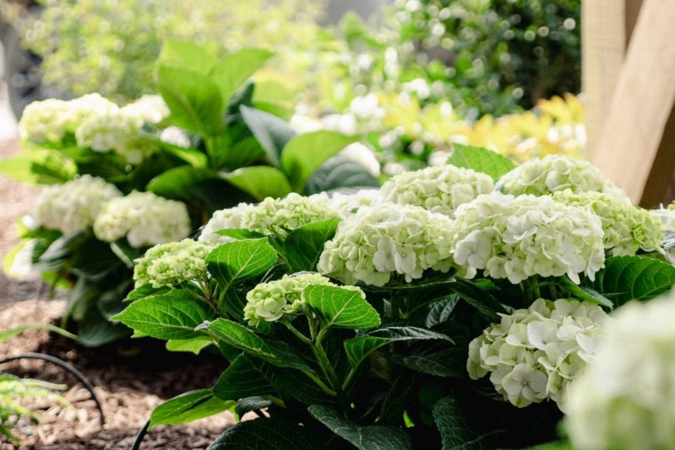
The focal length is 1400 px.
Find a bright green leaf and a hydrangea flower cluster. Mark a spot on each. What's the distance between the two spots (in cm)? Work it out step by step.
Bright green leaf: pixel (341, 306), depth ≈ 133.2 cm
Hydrangea flower cluster: pixel (527, 237), depth ≈ 132.6 cm
Offset across the image ≈ 18.7 cm
Depth offset = 133.2 − 132.6 = 0.6 cm
Straight-line distance = √(offset across the image² + depth offset²) = √(18.7² + 0.6²) = 18.7 cm
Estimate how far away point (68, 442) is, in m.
2.00
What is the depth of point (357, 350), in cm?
138.8
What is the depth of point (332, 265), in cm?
140.2
